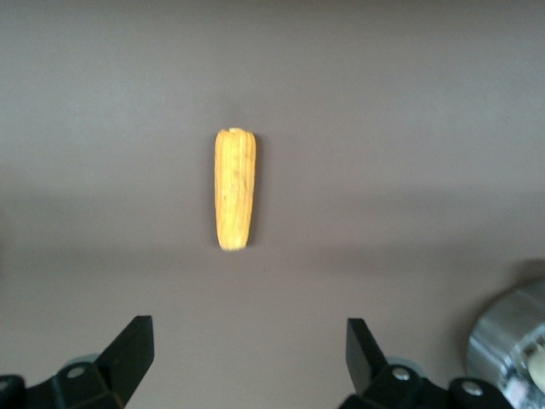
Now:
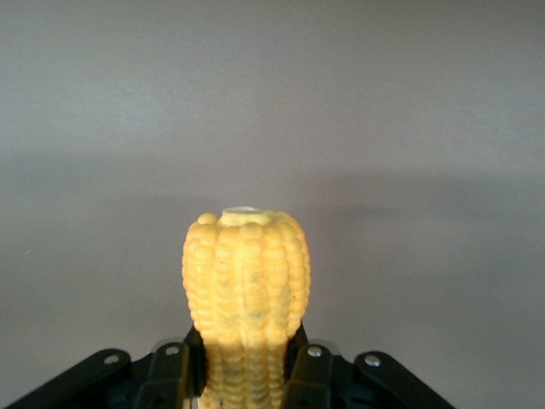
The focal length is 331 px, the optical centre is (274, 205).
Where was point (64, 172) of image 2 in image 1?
[111, 126]
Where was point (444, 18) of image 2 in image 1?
[311, 29]
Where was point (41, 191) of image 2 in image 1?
[97, 138]
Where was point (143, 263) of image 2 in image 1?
[159, 176]
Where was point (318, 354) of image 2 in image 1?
on the gripper
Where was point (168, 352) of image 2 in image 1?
on the gripper
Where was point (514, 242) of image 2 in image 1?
[363, 147]
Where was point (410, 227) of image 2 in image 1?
[306, 142]
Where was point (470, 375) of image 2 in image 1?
[350, 228]
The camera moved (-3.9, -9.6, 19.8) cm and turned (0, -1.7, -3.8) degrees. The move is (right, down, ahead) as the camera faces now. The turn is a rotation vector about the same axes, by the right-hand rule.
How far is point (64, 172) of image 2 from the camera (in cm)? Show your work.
Match in image 1: (111, 126)
Lens distortion: small
Corrected for the turn = (111, 126) rotated by (0, 1.7, 3.8) degrees = (129, 117)
Shift in x = 129 - 64 = 65 px
Pixels from centre = 129 - 274 = -145 px
Depth = (focal length · move right - pixels from centre · move ahead) / shift = (331 · (-3.9) - (-145) · 19.8) / 65 = (-1290.9 - (-2871)) / 65 = 1580.1 / 65 = 24.3 cm
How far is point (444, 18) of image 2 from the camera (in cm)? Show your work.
Match in image 1: (311, 29)
Lens distortion: small
Corrected for the turn = (311, 29) rotated by (0, 1.7, 3.8) degrees = (333, 31)
Shift in x = 333 - 444 = -111 px
Pixels from centre = 333 - 274 = 59 px
Depth = (focal length · move right - pixels from centre · move ahead) / shift = (331 · (-3.9) - 59 · 19.8) / (-111) = (-1290.9 - 1168.2) / (-111) = -2459.1 / (-111) = 22.2 cm
